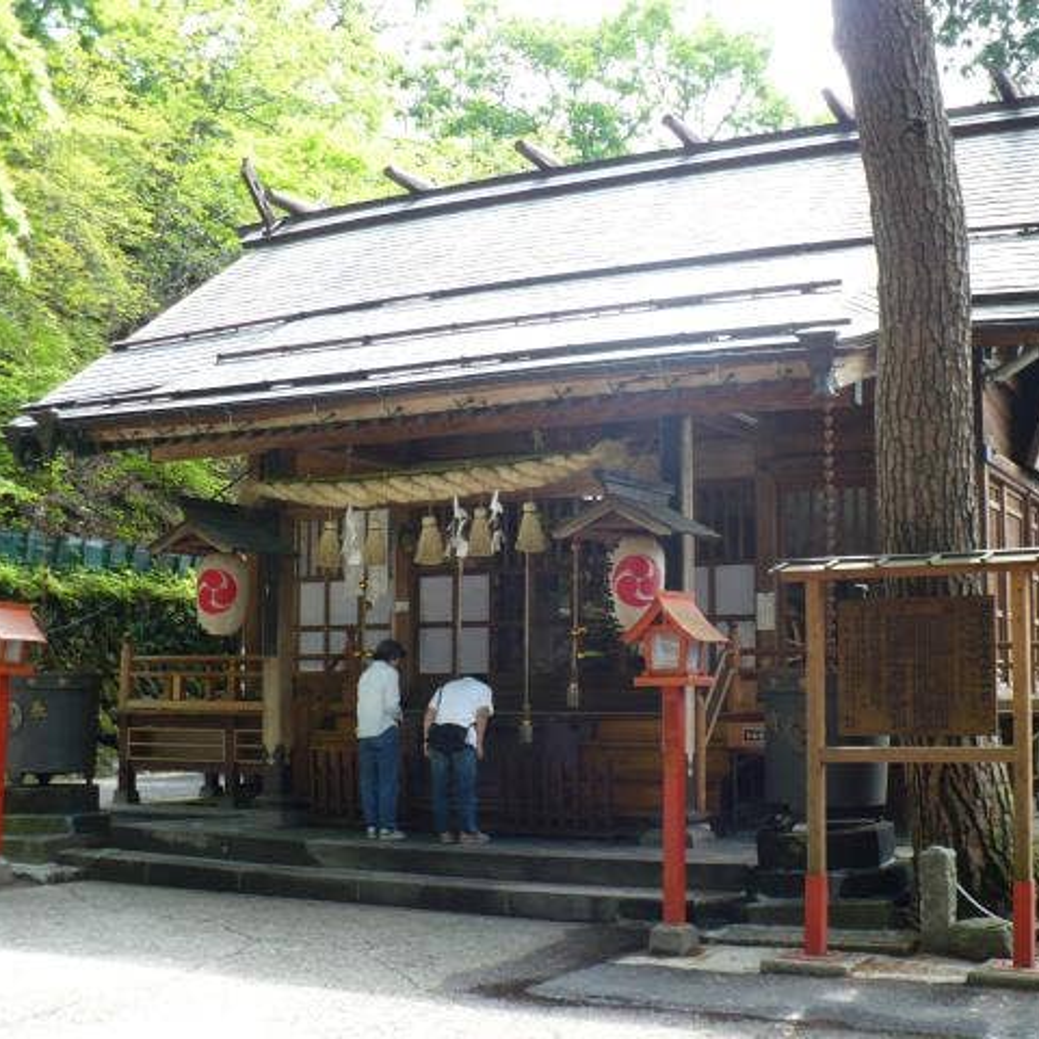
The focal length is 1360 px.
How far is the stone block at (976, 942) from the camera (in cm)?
747.3
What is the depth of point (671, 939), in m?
7.828
